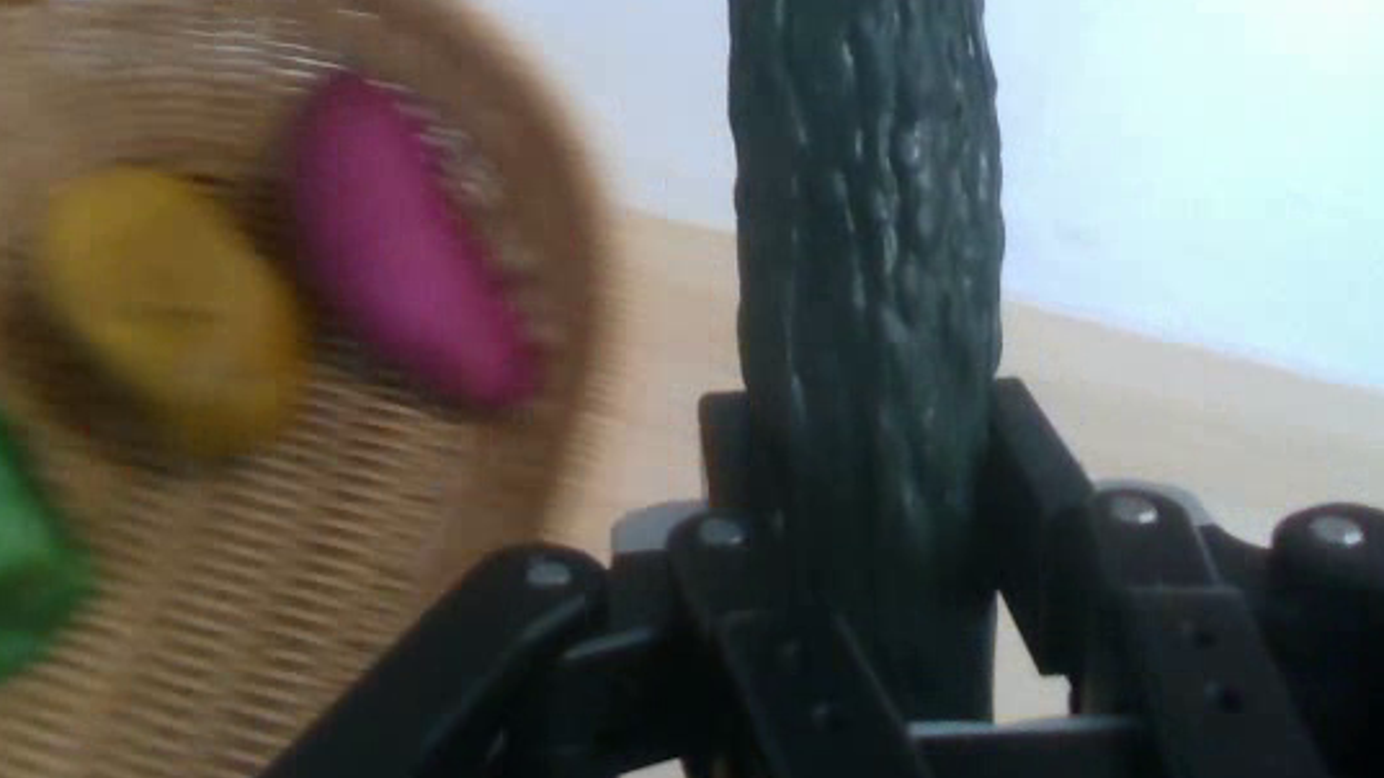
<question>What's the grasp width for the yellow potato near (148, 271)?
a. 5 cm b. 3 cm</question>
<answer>a</answer>
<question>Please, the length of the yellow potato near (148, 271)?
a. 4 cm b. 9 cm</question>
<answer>b</answer>
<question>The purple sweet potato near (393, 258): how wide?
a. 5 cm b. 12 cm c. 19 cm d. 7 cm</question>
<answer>a</answer>
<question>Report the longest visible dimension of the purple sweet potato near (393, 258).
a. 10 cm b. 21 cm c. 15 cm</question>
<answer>a</answer>
